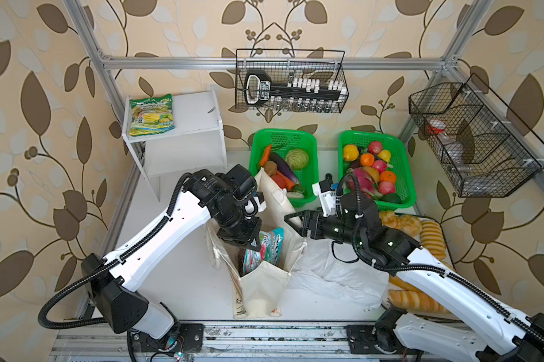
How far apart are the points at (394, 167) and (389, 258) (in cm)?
70.7
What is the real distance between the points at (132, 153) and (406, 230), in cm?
94.9
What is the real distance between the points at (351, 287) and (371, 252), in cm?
29.1
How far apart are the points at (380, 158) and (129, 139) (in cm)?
97.2
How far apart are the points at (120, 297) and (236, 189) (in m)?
0.272
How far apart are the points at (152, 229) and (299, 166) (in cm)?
74.4
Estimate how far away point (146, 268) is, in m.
0.437
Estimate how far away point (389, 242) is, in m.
0.531
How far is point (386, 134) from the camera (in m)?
1.192
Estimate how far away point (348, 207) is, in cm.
55.2
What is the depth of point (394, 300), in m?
0.793
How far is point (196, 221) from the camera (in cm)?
47.9
